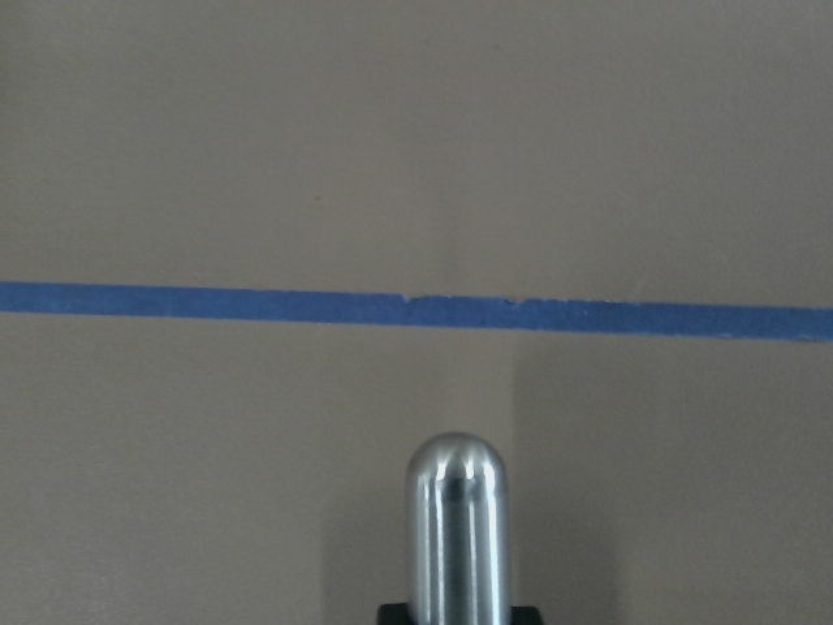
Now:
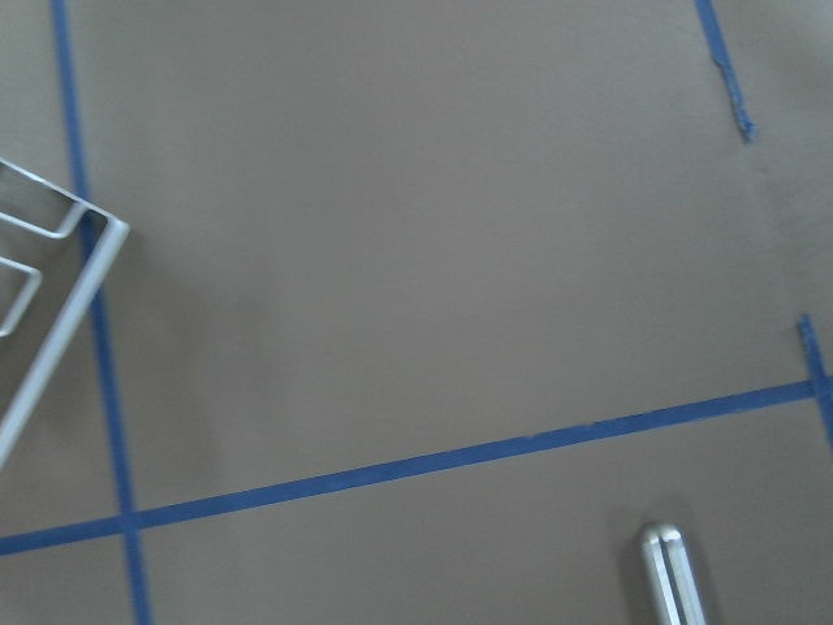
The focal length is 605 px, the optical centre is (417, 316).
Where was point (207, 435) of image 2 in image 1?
out of view
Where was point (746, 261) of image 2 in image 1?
out of view
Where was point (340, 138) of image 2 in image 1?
out of view
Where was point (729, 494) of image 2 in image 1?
[740, 481]
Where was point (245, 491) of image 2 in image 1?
out of view
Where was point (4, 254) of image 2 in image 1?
out of view
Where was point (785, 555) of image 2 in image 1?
[806, 608]
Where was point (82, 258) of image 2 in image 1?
out of view
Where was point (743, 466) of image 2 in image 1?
[783, 440]
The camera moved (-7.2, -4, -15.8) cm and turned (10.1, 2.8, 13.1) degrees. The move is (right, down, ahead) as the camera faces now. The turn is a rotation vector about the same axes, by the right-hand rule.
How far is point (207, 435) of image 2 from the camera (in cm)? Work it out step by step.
Match in image 1: out of view, so can't triangulate
Estimated depth ≈ 35.0 cm
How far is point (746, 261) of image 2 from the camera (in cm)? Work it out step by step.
Match in image 1: out of view, so can't triangulate
Estimated depth ≈ 35.0 cm
